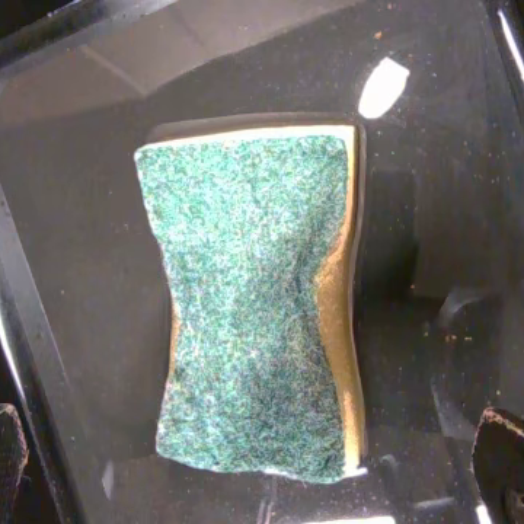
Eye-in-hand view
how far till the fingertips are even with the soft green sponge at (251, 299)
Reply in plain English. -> Looking down the gripper's axis, the fingertips are behind the soft green sponge at (251, 299) by 3.4 cm.
